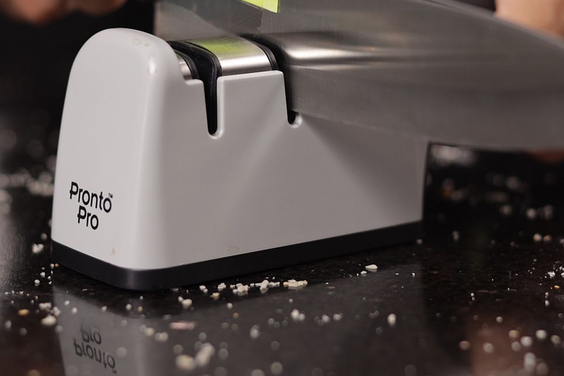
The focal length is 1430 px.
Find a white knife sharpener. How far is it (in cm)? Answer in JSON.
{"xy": [215, 167], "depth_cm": 44.7}
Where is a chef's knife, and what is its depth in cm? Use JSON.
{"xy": [381, 45], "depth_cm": 43.4}
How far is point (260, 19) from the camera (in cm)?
46.9
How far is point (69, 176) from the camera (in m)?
0.460
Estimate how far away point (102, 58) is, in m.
0.451
